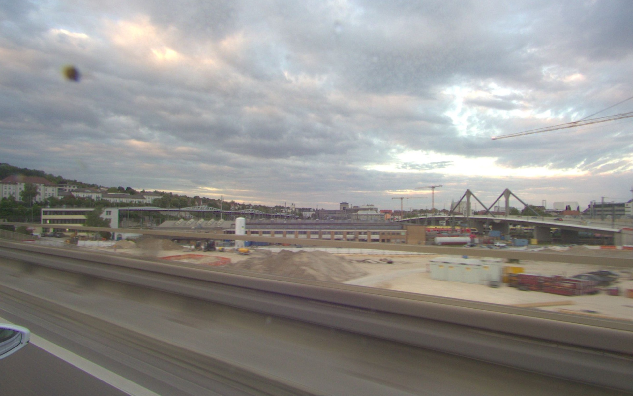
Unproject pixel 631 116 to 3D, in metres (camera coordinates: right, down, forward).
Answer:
(63.09, -16.82, 64.88)

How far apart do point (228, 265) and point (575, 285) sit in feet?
163

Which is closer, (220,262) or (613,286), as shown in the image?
(613,286)

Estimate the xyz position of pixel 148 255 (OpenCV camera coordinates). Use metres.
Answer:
(-2.45, 0.72, 4.72)

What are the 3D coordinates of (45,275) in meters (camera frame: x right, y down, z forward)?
(-5.24, 1.33, 6.24)

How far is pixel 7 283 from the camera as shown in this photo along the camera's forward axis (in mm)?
5640

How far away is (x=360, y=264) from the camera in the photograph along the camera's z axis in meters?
70.3

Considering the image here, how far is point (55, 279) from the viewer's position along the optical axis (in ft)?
19.7

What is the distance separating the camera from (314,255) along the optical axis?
50.8m

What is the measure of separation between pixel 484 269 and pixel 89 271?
51468 mm

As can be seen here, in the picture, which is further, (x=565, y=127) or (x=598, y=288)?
(x=565, y=127)

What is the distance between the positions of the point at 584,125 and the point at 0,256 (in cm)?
9560

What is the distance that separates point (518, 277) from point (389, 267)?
24.8m

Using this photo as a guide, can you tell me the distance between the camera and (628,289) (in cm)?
4094

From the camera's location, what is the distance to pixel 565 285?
4122cm

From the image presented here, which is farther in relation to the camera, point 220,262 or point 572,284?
point 220,262

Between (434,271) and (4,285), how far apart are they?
5226 centimetres

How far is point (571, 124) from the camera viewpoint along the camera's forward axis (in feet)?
244

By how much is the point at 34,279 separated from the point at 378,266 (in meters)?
65.8

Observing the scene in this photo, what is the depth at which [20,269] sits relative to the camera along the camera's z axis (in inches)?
271

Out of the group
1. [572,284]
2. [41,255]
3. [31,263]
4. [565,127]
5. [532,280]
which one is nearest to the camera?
[41,255]

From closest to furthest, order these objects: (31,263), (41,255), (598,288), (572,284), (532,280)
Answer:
(41,255)
(31,263)
(572,284)
(532,280)
(598,288)

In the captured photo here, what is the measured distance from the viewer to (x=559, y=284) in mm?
41607
